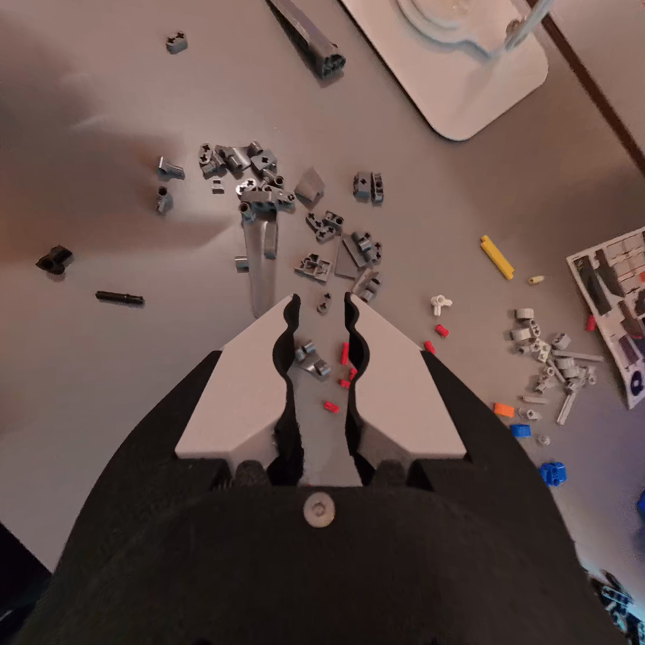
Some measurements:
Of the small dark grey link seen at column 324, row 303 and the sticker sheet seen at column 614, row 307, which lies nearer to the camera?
The small dark grey link, I think.

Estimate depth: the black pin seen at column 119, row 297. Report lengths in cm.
16.0 centimetres.

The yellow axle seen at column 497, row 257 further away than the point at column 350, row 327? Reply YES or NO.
YES

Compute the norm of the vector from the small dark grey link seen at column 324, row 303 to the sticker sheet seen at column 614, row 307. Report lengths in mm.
Roughly 286 millimetres.

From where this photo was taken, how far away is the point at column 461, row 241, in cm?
Approximately 22.8 centimetres.

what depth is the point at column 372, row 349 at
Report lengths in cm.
9.4 centimetres or so.

